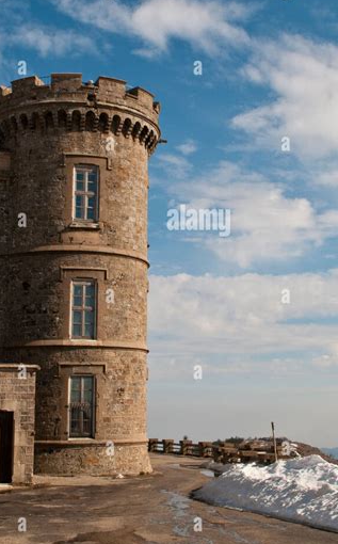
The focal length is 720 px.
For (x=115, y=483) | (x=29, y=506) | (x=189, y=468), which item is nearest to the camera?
(x=29, y=506)

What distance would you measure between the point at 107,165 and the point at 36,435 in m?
9.59

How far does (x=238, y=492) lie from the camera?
63.3ft

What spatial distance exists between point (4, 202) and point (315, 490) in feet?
50.7

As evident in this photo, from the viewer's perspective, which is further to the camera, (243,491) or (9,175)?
(9,175)

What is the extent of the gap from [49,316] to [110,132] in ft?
22.6

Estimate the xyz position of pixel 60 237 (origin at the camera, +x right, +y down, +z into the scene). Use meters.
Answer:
(-3.78, -1.21, 25.30)

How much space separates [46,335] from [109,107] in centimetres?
833

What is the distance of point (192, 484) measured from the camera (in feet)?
76.6

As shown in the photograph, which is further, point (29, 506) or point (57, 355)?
point (57, 355)

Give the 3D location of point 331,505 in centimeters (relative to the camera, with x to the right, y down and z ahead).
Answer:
(350, 502, 1563)

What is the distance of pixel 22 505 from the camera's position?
59.4 feet

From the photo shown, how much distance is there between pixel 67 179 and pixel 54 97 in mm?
2955

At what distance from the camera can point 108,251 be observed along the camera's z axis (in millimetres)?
25457

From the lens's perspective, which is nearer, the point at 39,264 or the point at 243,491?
the point at 243,491

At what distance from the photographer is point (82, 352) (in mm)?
24854

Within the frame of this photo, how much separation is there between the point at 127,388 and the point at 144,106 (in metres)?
10.4

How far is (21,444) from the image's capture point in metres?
21.7

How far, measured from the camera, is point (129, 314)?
26.0 metres

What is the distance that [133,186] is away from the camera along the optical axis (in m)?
26.7

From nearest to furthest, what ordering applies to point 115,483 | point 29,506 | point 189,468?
point 29,506
point 115,483
point 189,468

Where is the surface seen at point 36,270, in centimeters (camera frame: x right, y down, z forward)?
(-459, -6, 2534)

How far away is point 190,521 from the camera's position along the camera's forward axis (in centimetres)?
1594
